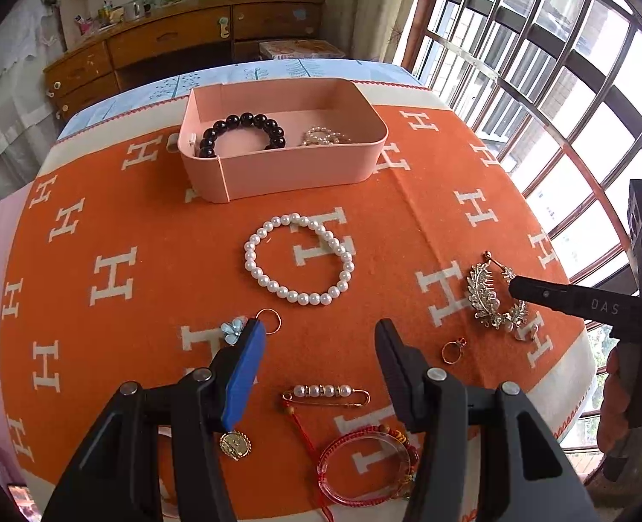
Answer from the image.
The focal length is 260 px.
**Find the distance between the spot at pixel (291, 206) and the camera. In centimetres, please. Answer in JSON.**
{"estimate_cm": 20.8}

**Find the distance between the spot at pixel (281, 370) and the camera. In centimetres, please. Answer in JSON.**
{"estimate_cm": 15.2}

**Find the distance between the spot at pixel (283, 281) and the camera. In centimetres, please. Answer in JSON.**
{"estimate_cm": 17.9}

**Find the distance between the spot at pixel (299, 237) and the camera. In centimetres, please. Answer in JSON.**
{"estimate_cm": 19.6}

